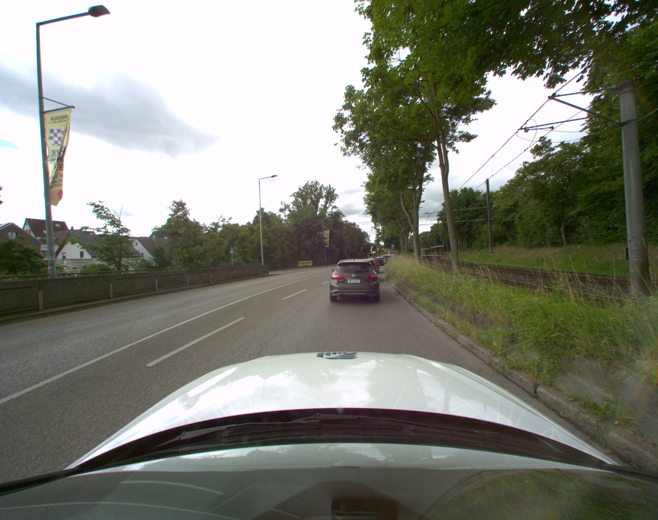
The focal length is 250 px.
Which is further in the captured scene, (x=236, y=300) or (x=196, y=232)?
(x=196, y=232)

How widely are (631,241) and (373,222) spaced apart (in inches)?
991

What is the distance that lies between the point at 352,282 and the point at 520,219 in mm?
28403

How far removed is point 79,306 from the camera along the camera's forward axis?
7994 millimetres

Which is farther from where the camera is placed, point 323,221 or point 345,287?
point 323,221

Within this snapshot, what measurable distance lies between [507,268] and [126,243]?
3127cm

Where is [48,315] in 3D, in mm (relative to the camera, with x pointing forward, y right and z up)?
(7067, -8196, -1614)

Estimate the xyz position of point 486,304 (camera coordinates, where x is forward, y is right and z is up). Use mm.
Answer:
(4737, 2938, -866)

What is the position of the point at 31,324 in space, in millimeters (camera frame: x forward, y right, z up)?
(6223, -7634, -1640)

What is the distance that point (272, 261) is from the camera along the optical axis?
36.6m

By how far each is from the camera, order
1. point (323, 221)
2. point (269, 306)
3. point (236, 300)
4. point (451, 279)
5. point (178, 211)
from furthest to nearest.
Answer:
point (323, 221)
point (178, 211)
point (236, 300)
point (269, 306)
point (451, 279)

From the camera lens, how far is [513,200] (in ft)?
103

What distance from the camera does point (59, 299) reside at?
7.81 metres

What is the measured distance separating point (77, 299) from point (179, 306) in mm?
3426

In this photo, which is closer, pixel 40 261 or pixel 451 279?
pixel 451 279

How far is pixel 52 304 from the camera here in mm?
7607

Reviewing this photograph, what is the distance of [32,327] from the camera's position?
19.4 ft

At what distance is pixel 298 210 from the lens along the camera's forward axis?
5844cm

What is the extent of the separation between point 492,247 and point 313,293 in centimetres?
3170

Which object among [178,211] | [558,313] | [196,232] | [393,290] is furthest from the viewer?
[196,232]

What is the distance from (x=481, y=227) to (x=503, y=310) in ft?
149

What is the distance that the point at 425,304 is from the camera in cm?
702

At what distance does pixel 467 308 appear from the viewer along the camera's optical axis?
17.0ft
